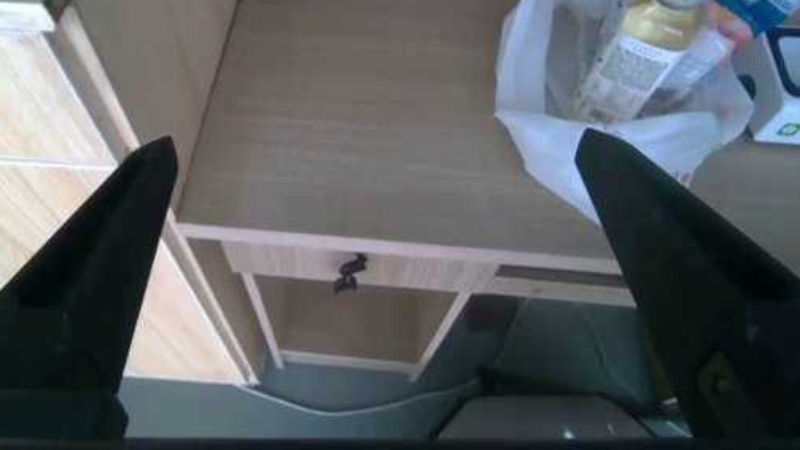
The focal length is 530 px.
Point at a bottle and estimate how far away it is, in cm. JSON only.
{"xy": [660, 27], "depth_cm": 44.8}
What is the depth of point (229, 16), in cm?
63.5
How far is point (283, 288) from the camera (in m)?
1.050
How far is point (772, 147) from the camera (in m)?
0.554
